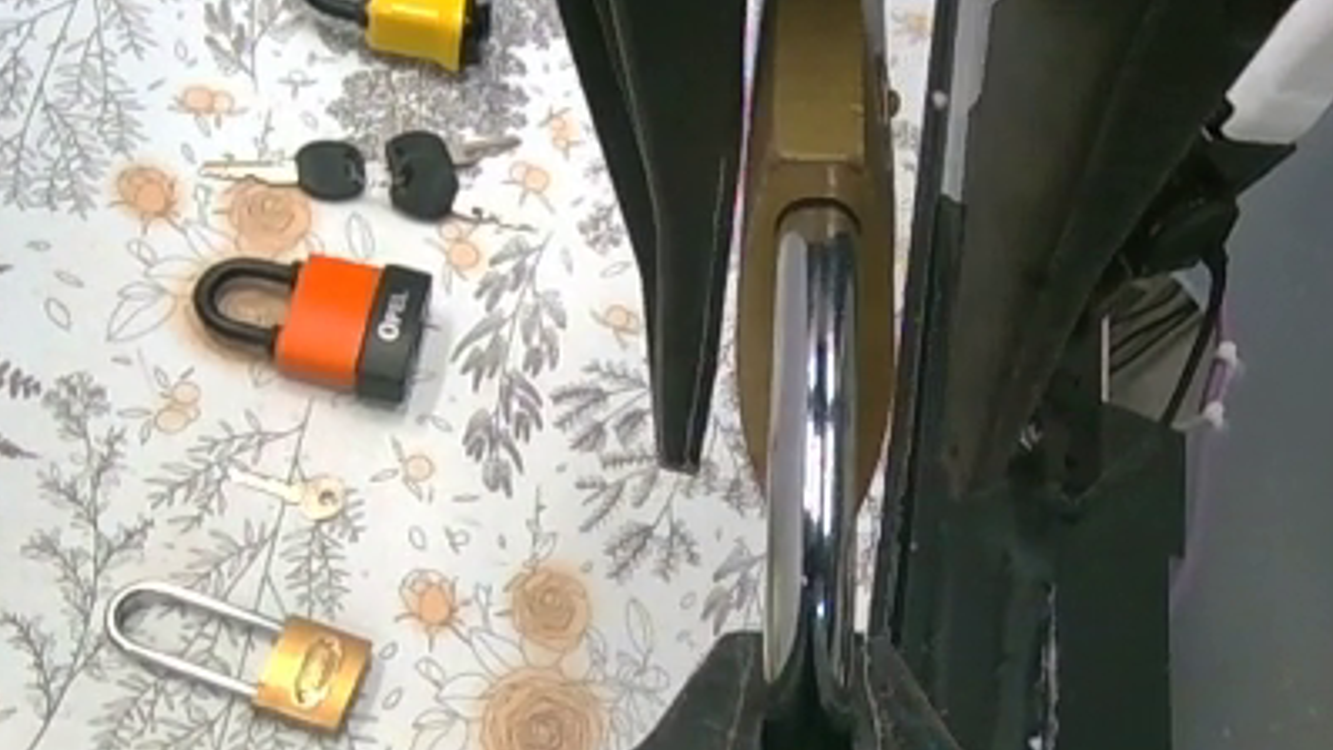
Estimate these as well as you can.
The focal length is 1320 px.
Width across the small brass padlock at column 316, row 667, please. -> Approximately 1.0 in
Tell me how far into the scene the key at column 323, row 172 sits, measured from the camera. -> Approximately 18.4 in
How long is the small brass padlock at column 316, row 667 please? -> Approximately 3.0 in
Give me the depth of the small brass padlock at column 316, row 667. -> Approximately 15.4 in
